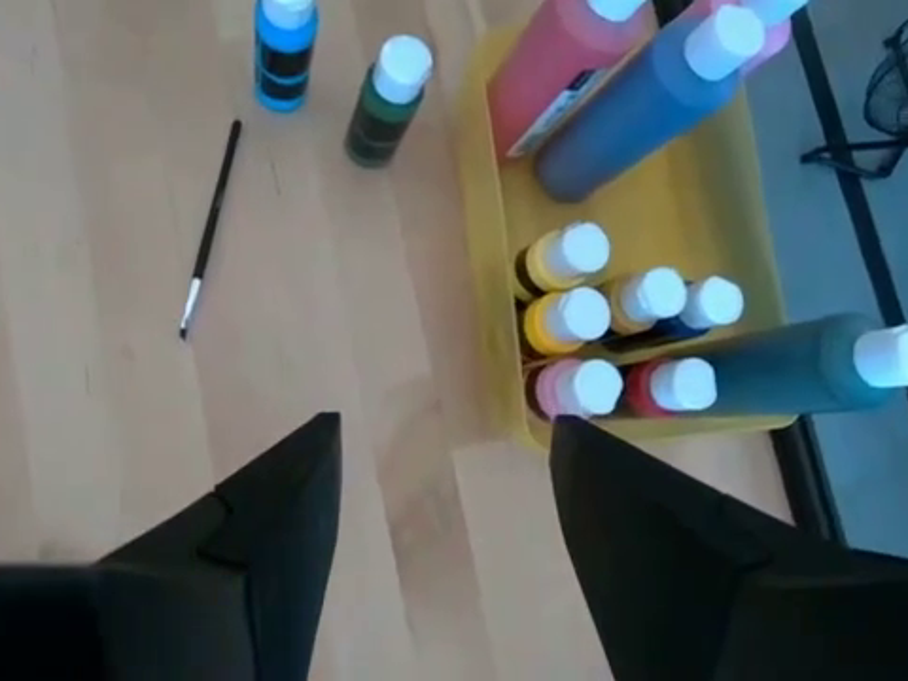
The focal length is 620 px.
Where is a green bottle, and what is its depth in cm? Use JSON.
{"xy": [392, 86], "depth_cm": 31.5}
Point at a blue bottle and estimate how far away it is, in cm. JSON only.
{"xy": [674, 84], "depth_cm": 29.9}
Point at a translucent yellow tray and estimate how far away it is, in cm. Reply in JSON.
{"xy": [678, 214], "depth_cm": 45.1}
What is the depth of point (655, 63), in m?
0.301
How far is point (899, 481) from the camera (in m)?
1.476
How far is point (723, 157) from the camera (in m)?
0.424
